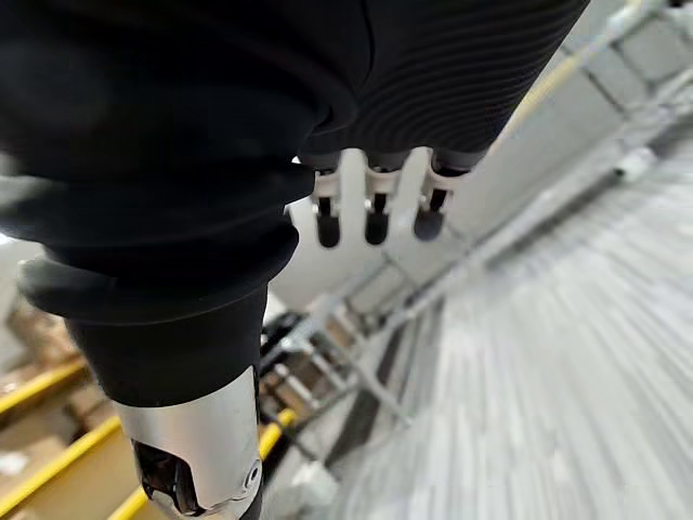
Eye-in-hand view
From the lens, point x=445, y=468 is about 104.1 cm away.
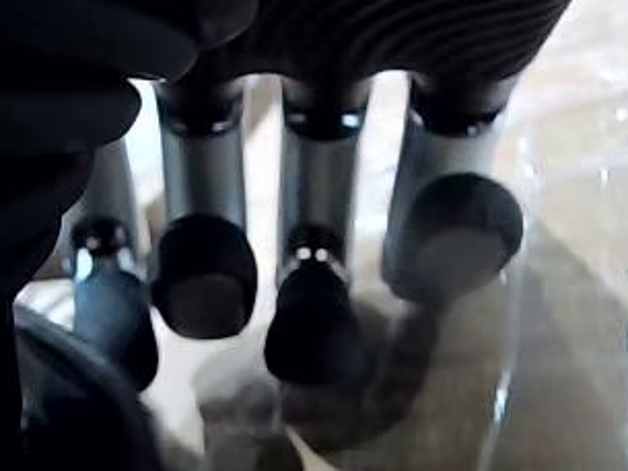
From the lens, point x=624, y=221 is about 16.7 cm away.
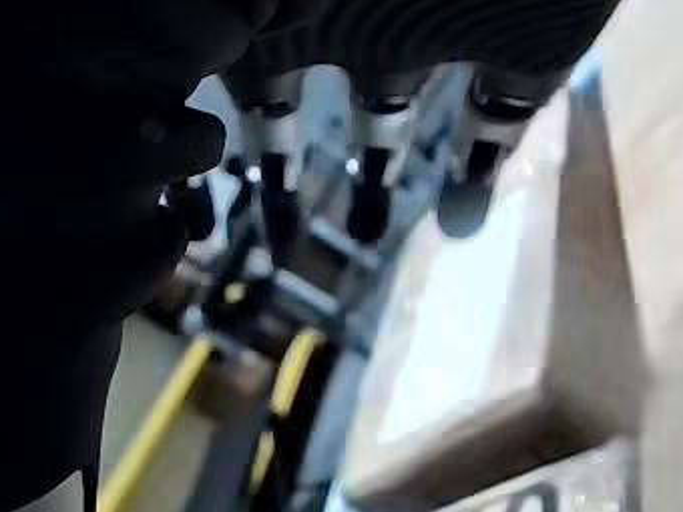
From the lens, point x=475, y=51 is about 9.1 cm away.
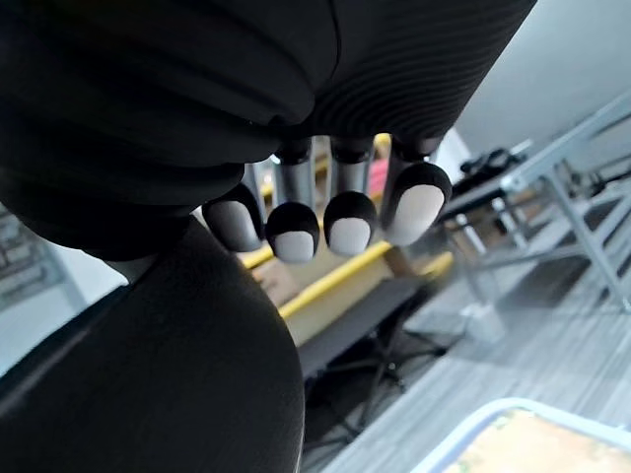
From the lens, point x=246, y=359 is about 8.7 cm away.
